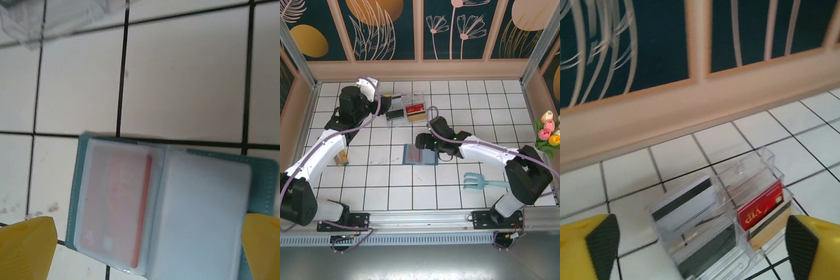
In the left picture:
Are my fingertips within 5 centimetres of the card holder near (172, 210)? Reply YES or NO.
NO.
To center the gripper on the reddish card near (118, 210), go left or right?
Left.
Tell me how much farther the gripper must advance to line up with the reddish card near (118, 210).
0.069 metres.
